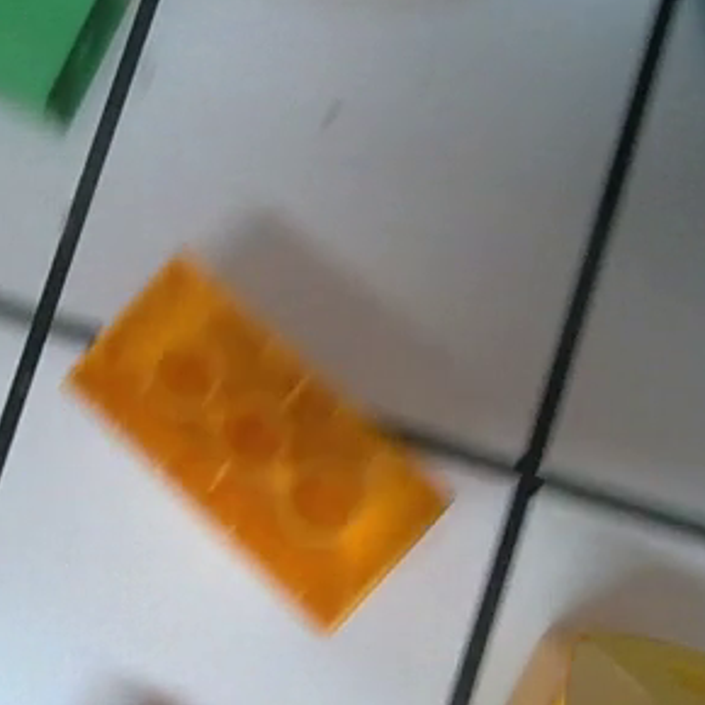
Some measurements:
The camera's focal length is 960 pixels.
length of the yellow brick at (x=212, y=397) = 6.3 cm
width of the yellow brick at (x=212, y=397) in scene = 2.9 cm
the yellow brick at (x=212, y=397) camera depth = 16.7 cm
